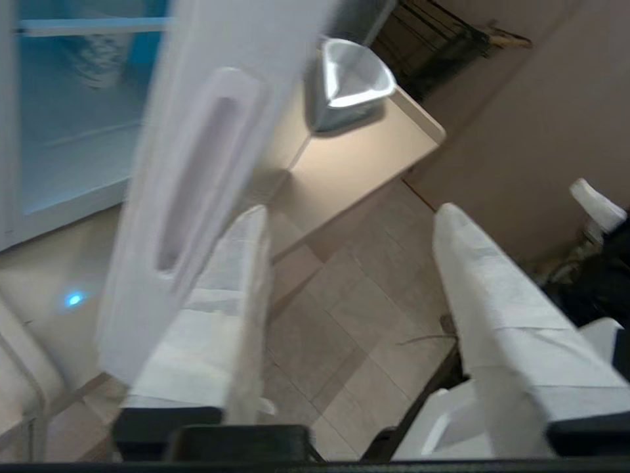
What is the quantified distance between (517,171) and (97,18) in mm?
1921

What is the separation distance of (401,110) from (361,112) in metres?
0.18

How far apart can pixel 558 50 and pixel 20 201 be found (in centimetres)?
189.9

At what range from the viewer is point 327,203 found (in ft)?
2.13

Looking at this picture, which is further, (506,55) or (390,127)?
(506,55)

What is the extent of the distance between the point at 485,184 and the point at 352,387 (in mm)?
1154

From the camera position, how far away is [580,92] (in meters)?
1.67

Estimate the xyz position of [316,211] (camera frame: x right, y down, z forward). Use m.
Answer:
(0.002, -0.036, 0.627)

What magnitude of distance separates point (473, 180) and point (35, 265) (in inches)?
78.58

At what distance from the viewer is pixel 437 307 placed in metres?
2.04

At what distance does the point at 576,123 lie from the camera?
1.72 meters

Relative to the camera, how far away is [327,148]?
738 millimetres

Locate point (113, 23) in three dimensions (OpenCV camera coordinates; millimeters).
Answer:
(-157, -166, 335)

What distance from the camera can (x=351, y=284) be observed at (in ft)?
6.02

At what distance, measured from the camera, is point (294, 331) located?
1.56 m

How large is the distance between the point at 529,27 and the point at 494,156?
0.53 meters

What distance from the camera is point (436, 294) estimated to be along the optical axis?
2.08 metres

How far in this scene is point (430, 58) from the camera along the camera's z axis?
1.89 meters

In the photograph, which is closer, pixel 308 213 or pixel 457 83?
pixel 308 213

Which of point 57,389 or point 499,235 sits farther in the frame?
point 499,235

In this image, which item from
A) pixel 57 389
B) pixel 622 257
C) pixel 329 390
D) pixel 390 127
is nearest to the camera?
pixel 57 389

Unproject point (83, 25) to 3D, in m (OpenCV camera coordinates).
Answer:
(-0.171, -0.155, 0.317)

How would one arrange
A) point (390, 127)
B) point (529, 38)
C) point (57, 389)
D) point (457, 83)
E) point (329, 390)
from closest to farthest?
point (57, 389), point (390, 127), point (329, 390), point (529, 38), point (457, 83)
